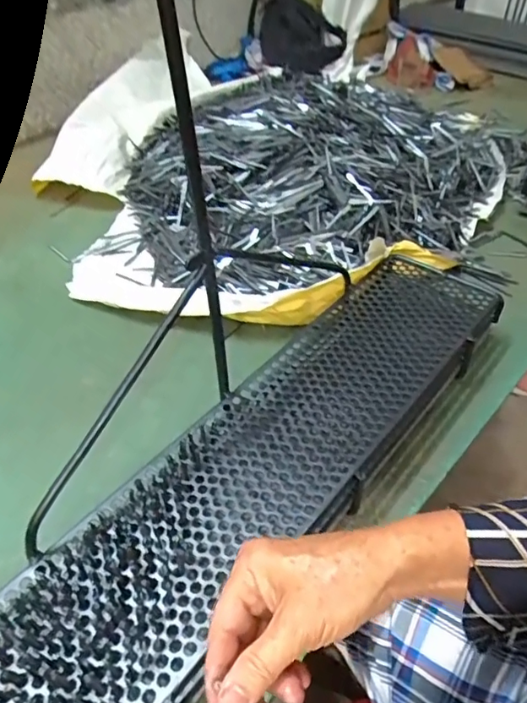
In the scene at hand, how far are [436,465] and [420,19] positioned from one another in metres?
1.538

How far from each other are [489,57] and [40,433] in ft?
5.144

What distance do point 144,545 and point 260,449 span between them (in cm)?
12.5

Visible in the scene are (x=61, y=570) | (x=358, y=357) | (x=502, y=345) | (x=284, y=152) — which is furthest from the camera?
(x=284, y=152)

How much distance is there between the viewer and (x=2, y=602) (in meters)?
0.366

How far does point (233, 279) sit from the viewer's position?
692 mm

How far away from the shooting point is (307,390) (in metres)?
0.510

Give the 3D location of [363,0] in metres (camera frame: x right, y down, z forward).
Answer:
(0.261, -0.914, 1.361)

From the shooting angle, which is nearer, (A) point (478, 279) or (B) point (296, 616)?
(B) point (296, 616)

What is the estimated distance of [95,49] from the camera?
1.200 meters

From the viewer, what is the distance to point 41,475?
0.511 m

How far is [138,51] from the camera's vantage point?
1309mm

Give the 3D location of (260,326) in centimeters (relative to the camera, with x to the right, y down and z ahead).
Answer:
(-0.4, -3.2, 67.4)

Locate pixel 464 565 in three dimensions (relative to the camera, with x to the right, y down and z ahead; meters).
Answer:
(0.116, 0.123, 0.301)

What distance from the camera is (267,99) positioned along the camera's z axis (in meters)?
0.915

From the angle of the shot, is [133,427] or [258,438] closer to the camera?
[258,438]

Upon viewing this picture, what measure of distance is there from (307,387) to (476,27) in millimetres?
1455

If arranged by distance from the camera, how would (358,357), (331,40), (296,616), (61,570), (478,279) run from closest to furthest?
1. (296,616)
2. (61,570)
3. (358,357)
4. (478,279)
5. (331,40)

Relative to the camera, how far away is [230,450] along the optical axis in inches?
18.08

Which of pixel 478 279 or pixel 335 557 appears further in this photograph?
pixel 478 279

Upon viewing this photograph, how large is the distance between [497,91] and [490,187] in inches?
21.52

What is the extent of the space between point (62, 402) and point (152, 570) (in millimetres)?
266

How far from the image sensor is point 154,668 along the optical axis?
0.336 meters
